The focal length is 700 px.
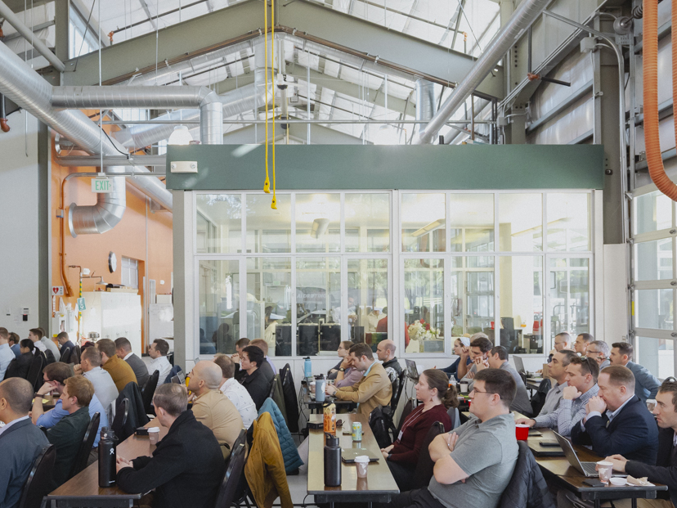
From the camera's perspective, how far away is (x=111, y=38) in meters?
13.6

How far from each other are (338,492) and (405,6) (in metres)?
10.8

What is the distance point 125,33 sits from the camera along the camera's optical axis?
13681 mm

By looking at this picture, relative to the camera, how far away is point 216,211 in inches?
409

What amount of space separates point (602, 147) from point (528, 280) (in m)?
2.09

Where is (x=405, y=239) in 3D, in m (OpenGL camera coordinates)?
(0.98, 0.20, -10.46)

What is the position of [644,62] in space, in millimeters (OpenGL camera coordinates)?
(2721, 1692, -6540)

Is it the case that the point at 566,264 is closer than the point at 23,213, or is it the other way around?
the point at 566,264

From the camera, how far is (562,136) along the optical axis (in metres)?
11.5

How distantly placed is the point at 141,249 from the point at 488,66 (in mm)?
12019

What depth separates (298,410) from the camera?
7.32 m

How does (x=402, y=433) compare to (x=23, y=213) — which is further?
(x=23, y=213)

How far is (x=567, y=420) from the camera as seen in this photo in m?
4.91

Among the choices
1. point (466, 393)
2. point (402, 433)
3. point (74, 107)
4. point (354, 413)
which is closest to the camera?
point (402, 433)

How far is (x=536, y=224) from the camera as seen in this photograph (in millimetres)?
10439

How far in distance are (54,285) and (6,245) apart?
107 centimetres

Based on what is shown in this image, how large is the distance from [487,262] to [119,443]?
693cm

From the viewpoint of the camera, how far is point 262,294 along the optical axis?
10349 millimetres

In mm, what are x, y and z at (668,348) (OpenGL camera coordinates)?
(3993, -1163, -8675)

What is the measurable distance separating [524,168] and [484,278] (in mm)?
1661

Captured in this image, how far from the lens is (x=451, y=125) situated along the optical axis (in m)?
14.1

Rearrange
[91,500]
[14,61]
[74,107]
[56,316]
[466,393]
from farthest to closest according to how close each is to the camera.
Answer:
[56,316]
[74,107]
[14,61]
[466,393]
[91,500]

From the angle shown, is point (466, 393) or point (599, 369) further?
point (466, 393)
